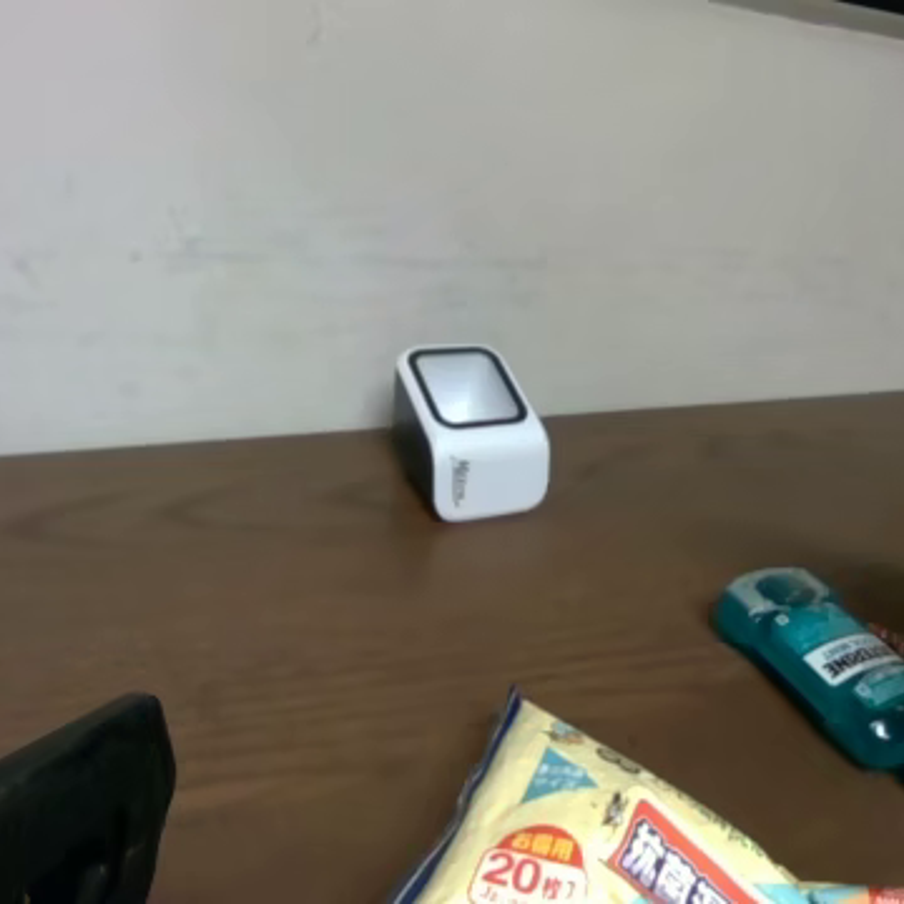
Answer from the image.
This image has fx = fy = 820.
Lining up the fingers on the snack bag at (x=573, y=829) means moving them 0.8 cm right and 17.9 cm down.
